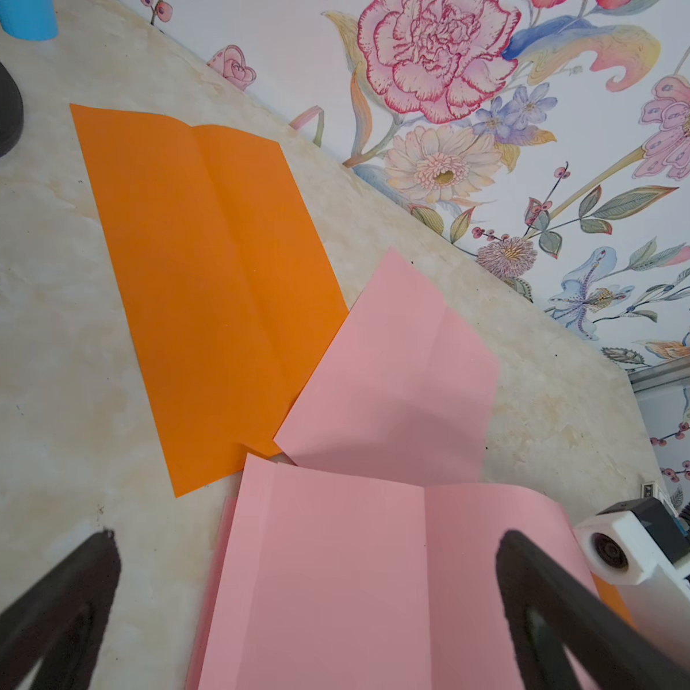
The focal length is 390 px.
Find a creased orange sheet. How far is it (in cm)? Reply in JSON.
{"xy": [227, 281], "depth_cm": 32.3}
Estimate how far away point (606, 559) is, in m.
0.23
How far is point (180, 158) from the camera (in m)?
0.35
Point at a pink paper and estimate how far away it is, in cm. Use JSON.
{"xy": [388, 415], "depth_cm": 36.3}
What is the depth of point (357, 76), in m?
0.41
